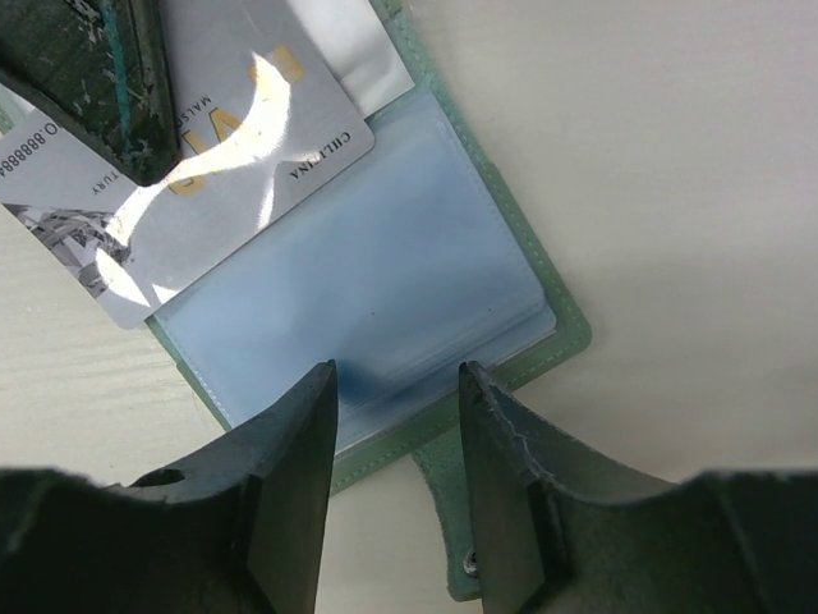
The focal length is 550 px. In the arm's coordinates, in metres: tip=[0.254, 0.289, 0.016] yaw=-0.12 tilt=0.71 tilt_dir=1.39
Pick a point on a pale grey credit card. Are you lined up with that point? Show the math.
Pale grey credit card: at (271, 127)
Going straight down, the gripper lands at: (395, 365)
Offset right in the picture ~ -0.033 m
Offset up in the picture ~ 0.064 m
Picture right, in the arm's axes = (cos(yaw), sin(yaw)) = (cos(-0.12), sin(-0.12)) = (0.993, -0.120)
Picture up, in the arm's axes = (-sin(yaw), cos(yaw)) = (0.120, 0.993)
Move = offset right * picture right + offset up * picture up = -0.033 * (0.993, -0.120) + 0.064 * (0.120, 0.993) = (-0.025, 0.068) m
Goal = tip + move = (0.254, 0.289) + (-0.025, 0.068) = (0.229, 0.357) m
Length of the move = sqrt((-0.025)**2 + 0.068**2) = 0.072 m
Lined up (within 0.02 m)? 0.072 >= 0.02, so no
